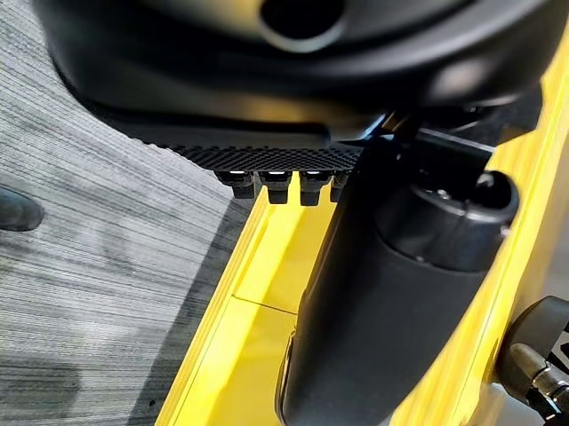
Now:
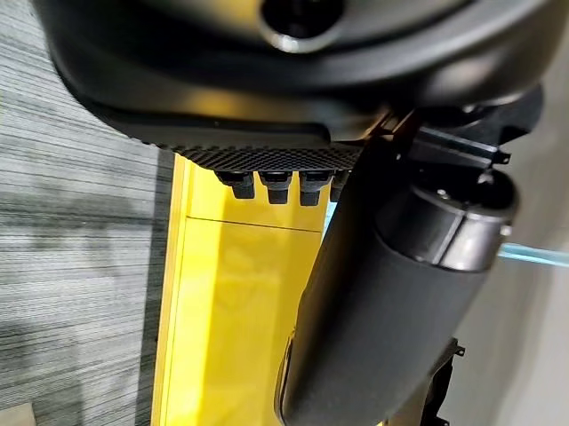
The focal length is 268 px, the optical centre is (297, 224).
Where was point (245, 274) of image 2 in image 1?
[260, 358]
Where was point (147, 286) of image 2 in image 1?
[162, 343]
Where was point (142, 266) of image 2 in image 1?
[165, 322]
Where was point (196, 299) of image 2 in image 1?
[207, 376]
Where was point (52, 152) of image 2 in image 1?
[131, 205]
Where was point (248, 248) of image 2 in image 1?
[270, 332]
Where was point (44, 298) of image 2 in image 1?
[69, 336]
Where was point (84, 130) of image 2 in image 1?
[164, 192]
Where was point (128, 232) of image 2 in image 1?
[165, 287]
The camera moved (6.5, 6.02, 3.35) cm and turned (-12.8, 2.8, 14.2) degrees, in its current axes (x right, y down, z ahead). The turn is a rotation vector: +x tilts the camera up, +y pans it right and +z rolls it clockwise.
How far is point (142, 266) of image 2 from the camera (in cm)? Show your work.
Same point in image 1: (165, 322)
Lens distortion: small
With the camera's turn undone = (165, 322) rotated by (12.8, -2.8, -14.2) degrees = (178, 289)
Disparity in x = 178 − 142 = 36 px
Pixels from centre = 178 − 297 = -119 px
Depth = (focal length × move right − pixels from centre × move ahead) ÷ disparity = (268 × 6.5 − (-119) × 3.35) ÷ 36 = (1742 − (-398.65)) ÷ 36 = 2140.65 ÷ 36 = 59.5 cm
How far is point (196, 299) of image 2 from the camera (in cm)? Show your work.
Same point in image 1: (207, 376)
Lens distortion: small
With the camera's turn undone = (207, 376) rotated by (12.8, -2.8, -14.2) degrees = (232, 323)
Disparity in x = 232 − 196 = 36 px
Pixels from centre = 232 − 297 = -65 px
Depth = (focal length × move right − pixels from centre × move ahead) ÷ disparity = (268 × 6.5 − (-65) × 3.35) ÷ 36 = (1742 − (-217.75)) ÷ 36 = 1959.75 ÷ 36 = 54.4 cm
